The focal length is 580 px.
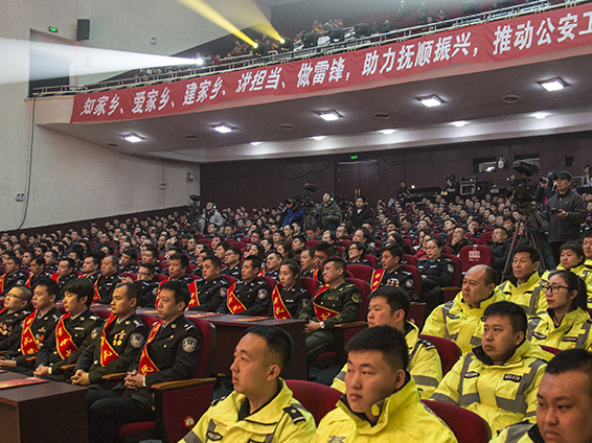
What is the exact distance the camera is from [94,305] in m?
4.71

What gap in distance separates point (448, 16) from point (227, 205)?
24.0 ft

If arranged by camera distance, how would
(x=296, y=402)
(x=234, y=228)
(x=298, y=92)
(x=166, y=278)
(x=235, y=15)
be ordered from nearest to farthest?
(x=296, y=402) → (x=166, y=278) → (x=298, y=92) → (x=234, y=228) → (x=235, y=15)

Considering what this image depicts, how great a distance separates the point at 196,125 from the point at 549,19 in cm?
683

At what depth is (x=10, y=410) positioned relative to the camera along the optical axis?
83.1 inches

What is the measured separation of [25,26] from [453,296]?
1131 centimetres

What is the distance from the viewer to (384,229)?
364 inches

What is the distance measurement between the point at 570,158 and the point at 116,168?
10220mm

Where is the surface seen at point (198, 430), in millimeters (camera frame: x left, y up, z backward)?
(298, -639, -1735)

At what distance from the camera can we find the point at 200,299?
5000mm

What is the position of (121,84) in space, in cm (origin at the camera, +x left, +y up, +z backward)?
(358, 282, -1215)

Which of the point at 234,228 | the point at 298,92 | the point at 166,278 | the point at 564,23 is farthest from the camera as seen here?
the point at 234,228

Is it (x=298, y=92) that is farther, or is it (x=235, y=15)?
(x=235, y=15)

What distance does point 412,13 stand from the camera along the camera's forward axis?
1280 centimetres

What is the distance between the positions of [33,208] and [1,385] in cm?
1126

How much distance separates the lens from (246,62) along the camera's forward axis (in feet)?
33.5

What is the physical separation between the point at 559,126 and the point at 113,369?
10417 mm

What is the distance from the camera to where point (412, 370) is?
7.30ft

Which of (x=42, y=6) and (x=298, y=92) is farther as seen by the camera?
(x=42, y=6)

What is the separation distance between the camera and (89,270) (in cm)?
557

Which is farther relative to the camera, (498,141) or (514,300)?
(498,141)

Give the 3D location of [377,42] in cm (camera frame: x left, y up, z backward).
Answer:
(-122, 268, -893)

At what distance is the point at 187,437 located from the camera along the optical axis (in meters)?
1.74
